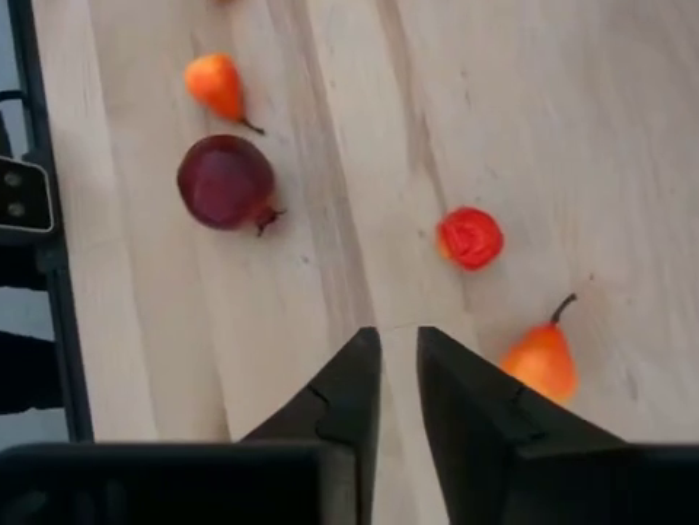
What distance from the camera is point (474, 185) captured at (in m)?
0.23

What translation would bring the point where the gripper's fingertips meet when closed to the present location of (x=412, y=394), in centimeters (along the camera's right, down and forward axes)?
(2.1, 4.7, 12.6)

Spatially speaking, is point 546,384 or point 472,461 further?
point 546,384

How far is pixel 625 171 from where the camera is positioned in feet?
0.70

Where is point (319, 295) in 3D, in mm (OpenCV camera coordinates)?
(-16, 18, 251)

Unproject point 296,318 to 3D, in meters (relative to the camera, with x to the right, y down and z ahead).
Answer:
(-0.029, 0.030, 0.254)

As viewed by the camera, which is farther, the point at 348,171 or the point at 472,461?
the point at 348,171

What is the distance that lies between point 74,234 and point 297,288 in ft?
0.51

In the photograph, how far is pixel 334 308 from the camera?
24.8cm

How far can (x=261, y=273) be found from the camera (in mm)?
261

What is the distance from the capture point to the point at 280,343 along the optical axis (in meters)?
0.26

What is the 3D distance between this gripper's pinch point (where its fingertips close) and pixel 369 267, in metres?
0.14

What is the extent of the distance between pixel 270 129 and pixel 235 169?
0.167ft

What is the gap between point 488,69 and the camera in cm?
23.4

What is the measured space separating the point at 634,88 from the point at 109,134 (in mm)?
292

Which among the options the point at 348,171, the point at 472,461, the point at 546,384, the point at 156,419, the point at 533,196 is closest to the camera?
the point at 472,461

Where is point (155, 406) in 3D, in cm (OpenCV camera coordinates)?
(-11.5, 8.5, 27.6)

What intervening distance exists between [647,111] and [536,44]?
60mm

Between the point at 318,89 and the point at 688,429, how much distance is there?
241mm

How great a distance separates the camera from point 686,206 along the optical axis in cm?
20.6

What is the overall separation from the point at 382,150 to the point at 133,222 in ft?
0.52

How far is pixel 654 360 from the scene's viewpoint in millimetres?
206

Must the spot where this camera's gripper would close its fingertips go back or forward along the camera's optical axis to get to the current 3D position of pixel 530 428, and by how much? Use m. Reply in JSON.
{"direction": "back", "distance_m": 0.048}

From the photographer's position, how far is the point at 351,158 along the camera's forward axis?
0.25 m

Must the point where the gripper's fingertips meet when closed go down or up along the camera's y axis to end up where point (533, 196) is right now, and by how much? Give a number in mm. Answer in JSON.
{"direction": "up", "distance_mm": 51}

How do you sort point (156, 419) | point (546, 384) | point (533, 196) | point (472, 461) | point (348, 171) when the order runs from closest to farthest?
point (472, 461) < point (546, 384) < point (533, 196) < point (348, 171) < point (156, 419)

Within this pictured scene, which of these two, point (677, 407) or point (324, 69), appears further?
point (324, 69)
